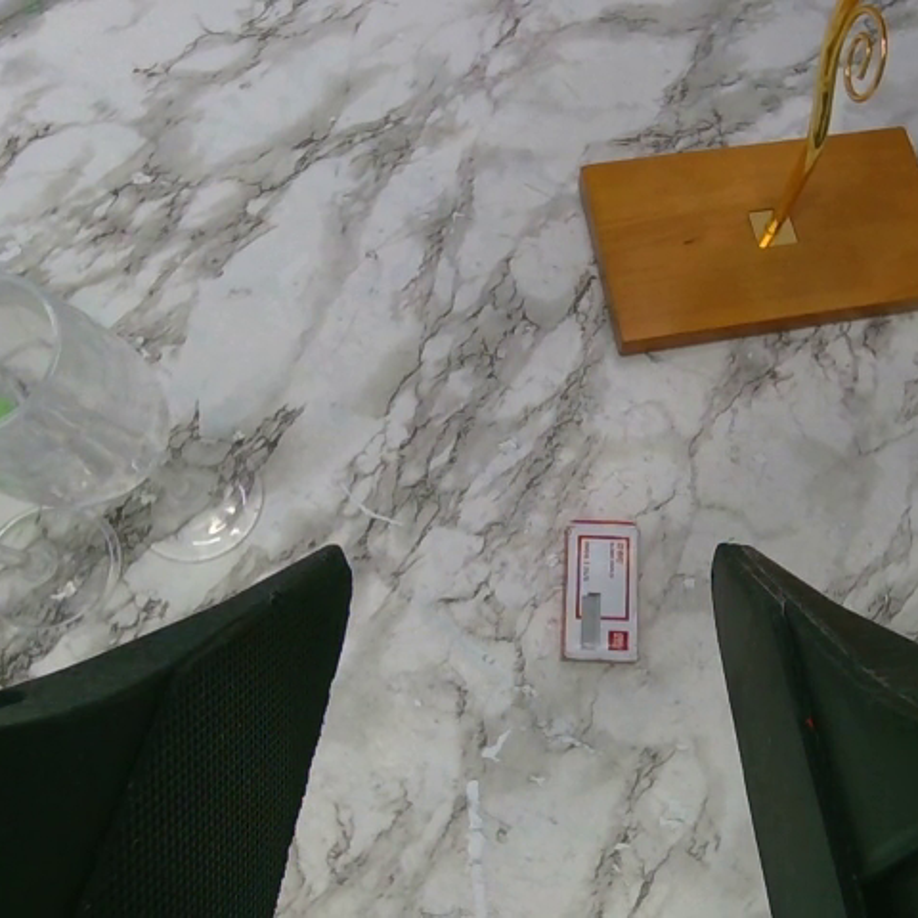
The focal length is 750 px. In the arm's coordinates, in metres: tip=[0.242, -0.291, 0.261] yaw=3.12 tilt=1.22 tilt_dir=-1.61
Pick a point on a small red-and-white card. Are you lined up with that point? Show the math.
Small red-and-white card: pixel (601, 549)
Going straight down, the gripper lands at: (526, 667)
Offset right in the picture: about 0.037 m
Offset up in the picture: about 0.057 m
Picture right, in the arm's axes = (cos(yaw), sin(yaw)) = (cos(3.12), sin(3.12)) = (-1.000, 0.022)
Picture up, in the arm's axes = (-sin(yaw), cos(yaw)) = (-0.022, -1.000)
Move = offset right * picture right + offset up * picture up = 0.037 * (-1.000, 0.022) + 0.057 * (-0.022, -1.000) = (-0.038, -0.056) m
Target = tip + move = (0.242, -0.291) + (-0.038, -0.056) = (0.204, -0.347) m
Distance to move = sqrt((-0.038)^2 + (-0.056)^2) = 0.068 m
Lined up (within 0.02 m)? 0.068 >= 0.02, so no
